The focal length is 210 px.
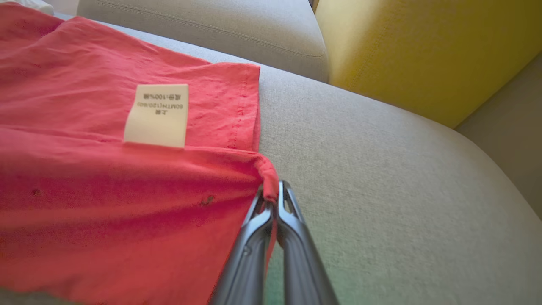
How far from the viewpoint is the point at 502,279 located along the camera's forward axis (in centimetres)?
15.5

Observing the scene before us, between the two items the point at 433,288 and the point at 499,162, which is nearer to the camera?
the point at 433,288

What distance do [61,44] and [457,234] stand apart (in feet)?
1.197

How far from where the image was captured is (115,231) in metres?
0.102

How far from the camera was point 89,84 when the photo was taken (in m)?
0.147

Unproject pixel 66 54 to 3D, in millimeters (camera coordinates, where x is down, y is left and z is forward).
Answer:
(-93, 165, 159)

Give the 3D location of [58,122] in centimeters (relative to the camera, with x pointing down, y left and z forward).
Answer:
(-2.9, 13.1, 12.3)

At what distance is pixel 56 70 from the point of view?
0.490 feet

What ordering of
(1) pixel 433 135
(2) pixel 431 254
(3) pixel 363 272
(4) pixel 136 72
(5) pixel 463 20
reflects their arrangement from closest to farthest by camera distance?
(3) pixel 363 272
(2) pixel 431 254
(4) pixel 136 72
(1) pixel 433 135
(5) pixel 463 20

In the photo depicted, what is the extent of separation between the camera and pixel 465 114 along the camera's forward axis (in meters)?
0.449

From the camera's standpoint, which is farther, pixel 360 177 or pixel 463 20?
pixel 463 20

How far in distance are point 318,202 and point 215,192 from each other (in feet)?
0.244

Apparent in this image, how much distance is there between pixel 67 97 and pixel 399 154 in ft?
0.940

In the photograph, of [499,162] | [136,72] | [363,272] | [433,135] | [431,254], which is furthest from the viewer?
[499,162]

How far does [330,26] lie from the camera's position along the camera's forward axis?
655mm

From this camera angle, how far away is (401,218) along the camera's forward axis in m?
0.163

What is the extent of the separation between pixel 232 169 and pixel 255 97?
10.5 centimetres

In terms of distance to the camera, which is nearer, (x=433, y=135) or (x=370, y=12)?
(x=433, y=135)

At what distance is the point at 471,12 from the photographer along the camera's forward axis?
321mm

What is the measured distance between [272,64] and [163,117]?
1.340 feet

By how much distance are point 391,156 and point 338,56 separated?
15.55 inches

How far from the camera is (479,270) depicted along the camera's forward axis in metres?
0.154

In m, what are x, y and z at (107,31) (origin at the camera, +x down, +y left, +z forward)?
(-0.130, 0.154, 0.189)
